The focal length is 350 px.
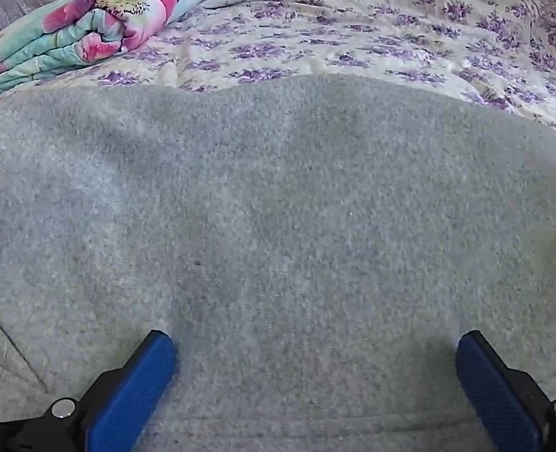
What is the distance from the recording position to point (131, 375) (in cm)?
7.9

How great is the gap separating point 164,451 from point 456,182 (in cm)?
14.5

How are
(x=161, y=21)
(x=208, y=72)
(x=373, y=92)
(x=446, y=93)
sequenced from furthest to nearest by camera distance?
(x=161, y=21), (x=208, y=72), (x=446, y=93), (x=373, y=92)

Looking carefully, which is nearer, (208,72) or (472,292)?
(472,292)

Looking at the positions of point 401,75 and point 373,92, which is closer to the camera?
point 373,92

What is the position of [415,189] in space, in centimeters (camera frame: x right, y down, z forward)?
(5.4, -1.5, 12.9)

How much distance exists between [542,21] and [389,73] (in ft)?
1.940

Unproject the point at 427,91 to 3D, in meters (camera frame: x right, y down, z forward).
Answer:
(0.079, -0.074, 0.165)

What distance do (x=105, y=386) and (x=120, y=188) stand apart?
0.084 metres

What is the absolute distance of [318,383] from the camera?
0.092 m

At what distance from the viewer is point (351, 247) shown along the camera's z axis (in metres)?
0.118

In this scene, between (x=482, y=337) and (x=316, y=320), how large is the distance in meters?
0.052

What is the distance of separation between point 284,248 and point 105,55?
44.2 centimetres

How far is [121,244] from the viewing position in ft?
0.402

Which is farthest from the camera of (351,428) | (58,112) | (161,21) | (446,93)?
(161,21)

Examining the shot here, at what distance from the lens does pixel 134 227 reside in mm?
126

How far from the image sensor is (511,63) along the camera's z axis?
17.15 inches

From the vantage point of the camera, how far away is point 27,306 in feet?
0.339

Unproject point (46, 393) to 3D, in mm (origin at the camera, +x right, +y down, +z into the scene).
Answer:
(-79, 53, 86)

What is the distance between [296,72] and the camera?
12.75 inches

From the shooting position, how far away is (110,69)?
1.120 feet

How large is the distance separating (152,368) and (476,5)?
78.9cm

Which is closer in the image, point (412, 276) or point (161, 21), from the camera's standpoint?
point (412, 276)
